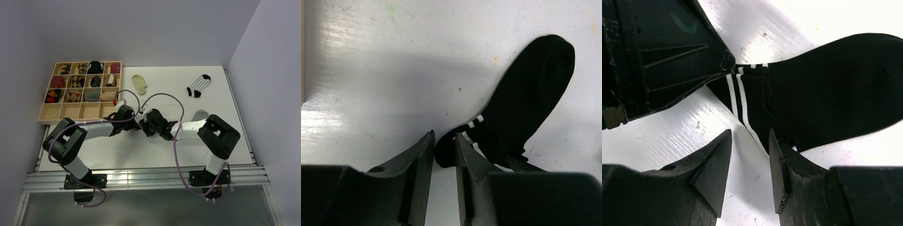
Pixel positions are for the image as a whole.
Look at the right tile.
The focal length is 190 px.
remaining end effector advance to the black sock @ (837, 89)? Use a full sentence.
In the pointing direction, the distance still to close between the jaws and the black sock @ (837, 89) is 3.0 centimeters.

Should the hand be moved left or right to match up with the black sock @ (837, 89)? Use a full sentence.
Relative to the end effector, the black sock @ (837, 89) falls on the right.

